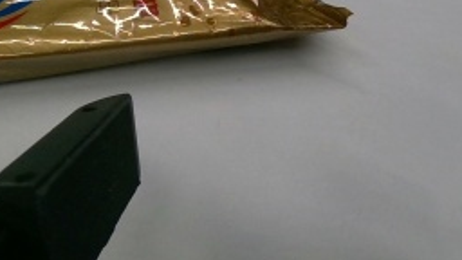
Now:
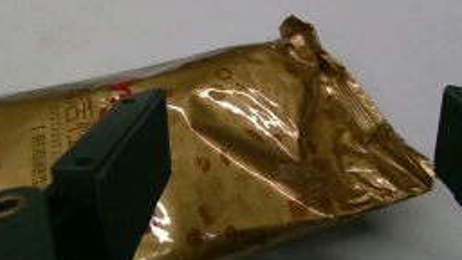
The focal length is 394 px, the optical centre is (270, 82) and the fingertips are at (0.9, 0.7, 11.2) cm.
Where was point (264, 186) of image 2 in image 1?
[235, 6]
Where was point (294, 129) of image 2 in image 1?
out of view
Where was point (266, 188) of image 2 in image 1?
[237, 7]
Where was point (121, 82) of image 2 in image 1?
out of view
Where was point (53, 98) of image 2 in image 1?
out of view
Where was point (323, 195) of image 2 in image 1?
[277, 19]
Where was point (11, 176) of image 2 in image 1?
out of view
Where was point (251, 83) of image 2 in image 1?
out of view
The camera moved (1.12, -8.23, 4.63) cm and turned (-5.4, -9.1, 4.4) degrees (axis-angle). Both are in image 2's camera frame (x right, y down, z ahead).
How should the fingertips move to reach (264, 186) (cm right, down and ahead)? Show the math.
Match in image 1: (235, 6)
Lens distortion: small
Without the rotation = (235, 6) rotated by (5.4, 9.1, -4.4) degrees = (290, -33)
Shift in y = -33 - 186 = -219 px
Pixels from centre = -33 - 82 = -115 px
Depth = (focal length * move down - pixels from centre * move ahead) / shift = (394 * (-8.23) - (-115) * 4.63) / (-219) = (-3242.62 - (-532.45)) / (-219) = -2710.17 / (-219) = 12.4 cm
Right of the camera = (x - centre x) * depth / focal length = (264 - 270) * 12.4 / 394 = -0.2 cm
Down from the camera = (y - centre y) * depth / focal length = (186 - 82) * 12.4 / 394 = 3.3 cm
From the fingertips = (right, down, depth) - fingertips = (-0.2, 3.3, 12.4) - (0.9, 0.7, 11.2) = (-1.1, 2.6, 1.2) cm
Between the fingers? no
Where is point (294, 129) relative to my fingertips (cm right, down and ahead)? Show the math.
Match in image 1: out of view, so can't triangulate
Depth ~ 13.6 cm
Right of the camera = (x - centre x) * depth / focal length = (294 - 270) * 13.6 / 394 = 0.8 cm
Down from the camera = (y - centre y) * depth / focal length = (129 - 82) * 13.6 / 394 = 1.6 cm
From the fingertips = (right, down, depth) - fingertips = (0.8, 1.6, 13.6) - (0.9, 0.7, 11.2) = (-0.1, 0.9, 2.4) cm
Between the fingers? no
